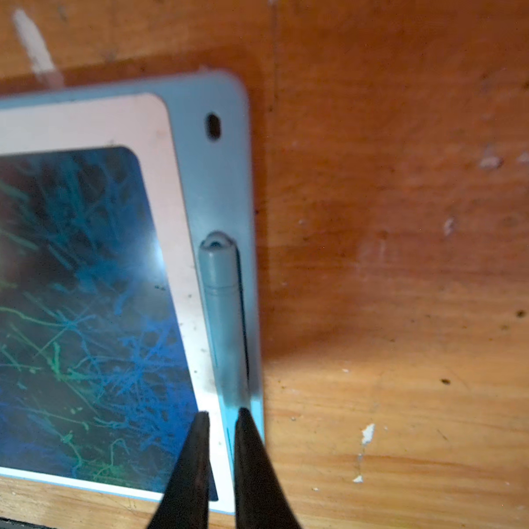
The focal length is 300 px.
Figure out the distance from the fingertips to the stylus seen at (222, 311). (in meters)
0.039 metres away.
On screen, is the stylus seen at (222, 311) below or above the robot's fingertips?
In the photo, the stylus seen at (222, 311) is above the robot's fingertips.
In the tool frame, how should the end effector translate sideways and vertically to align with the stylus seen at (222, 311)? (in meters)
Move 0.002 metres to the left and 0.038 metres up.
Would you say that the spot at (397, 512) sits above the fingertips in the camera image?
No.
